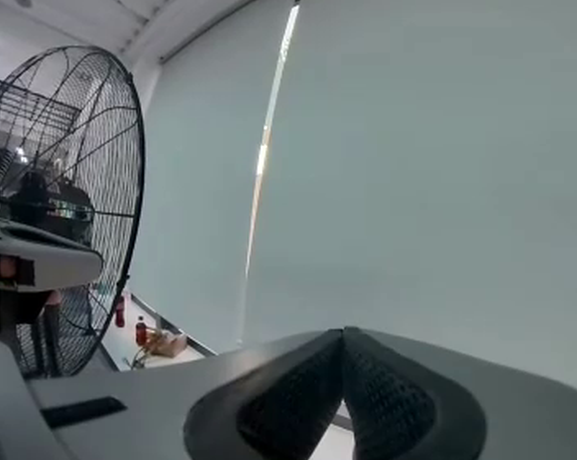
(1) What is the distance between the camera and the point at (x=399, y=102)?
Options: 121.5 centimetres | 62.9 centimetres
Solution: 62.9 centimetres
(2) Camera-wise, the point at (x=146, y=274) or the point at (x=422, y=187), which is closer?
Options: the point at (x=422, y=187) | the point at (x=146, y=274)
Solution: the point at (x=422, y=187)
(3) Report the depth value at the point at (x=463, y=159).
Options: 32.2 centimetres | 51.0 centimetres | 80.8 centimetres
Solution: 51.0 centimetres
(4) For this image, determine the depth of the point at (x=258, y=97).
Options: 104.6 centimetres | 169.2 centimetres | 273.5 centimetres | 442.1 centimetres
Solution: 104.6 centimetres
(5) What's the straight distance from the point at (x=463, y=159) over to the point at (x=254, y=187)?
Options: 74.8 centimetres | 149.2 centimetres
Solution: 74.8 centimetres
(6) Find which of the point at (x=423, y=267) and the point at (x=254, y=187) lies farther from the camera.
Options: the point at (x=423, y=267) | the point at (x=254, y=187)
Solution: the point at (x=254, y=187)
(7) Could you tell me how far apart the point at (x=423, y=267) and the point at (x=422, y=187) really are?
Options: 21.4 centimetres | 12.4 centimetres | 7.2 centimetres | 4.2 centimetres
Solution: 21.4 centimetres
